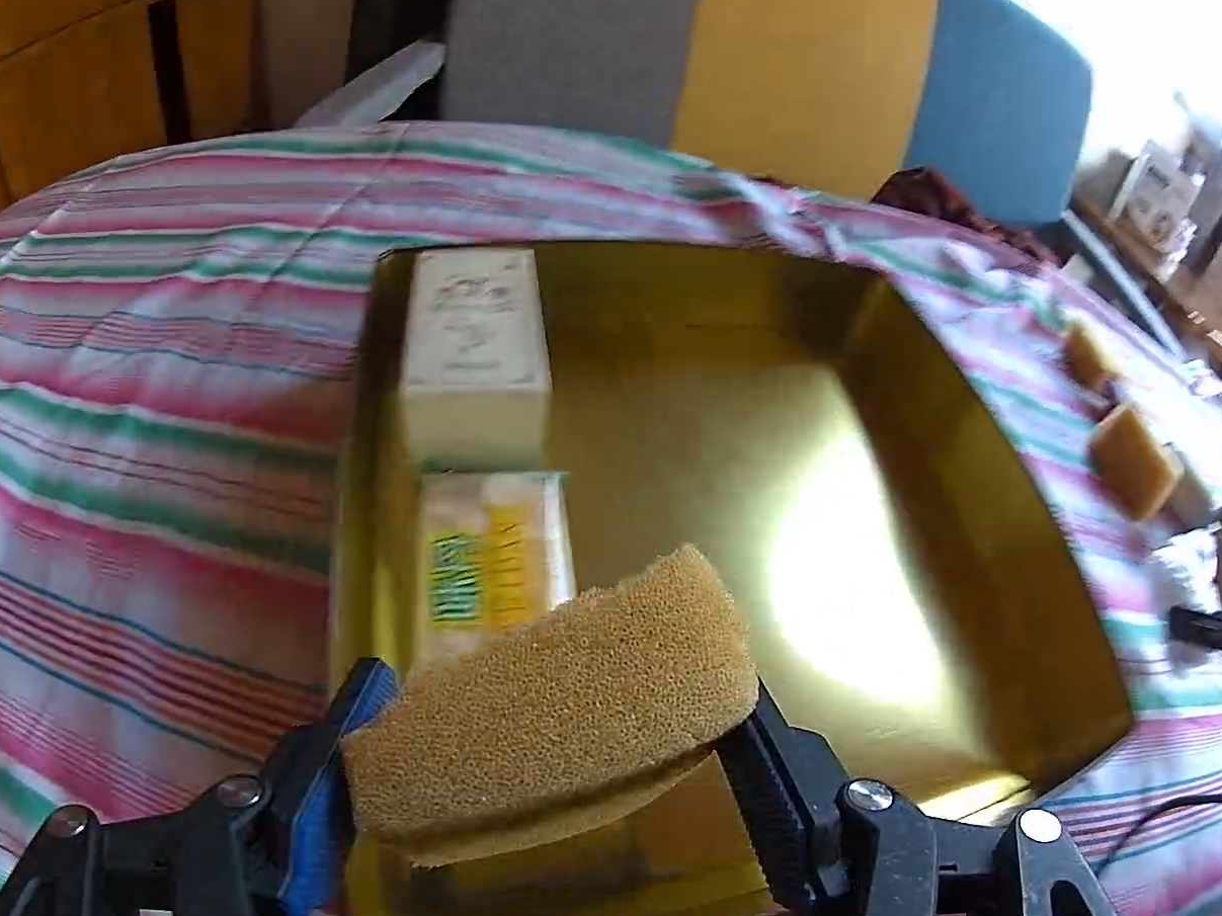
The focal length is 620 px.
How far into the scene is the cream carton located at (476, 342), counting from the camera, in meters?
0.225 meters

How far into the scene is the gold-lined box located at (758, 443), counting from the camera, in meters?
0.275 meters

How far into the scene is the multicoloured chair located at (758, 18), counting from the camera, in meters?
0.674 meters

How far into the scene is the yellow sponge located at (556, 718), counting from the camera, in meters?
0.092 meters

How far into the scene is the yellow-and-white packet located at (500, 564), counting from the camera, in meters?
0.200 meters

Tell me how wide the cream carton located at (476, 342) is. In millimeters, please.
53 millimeters

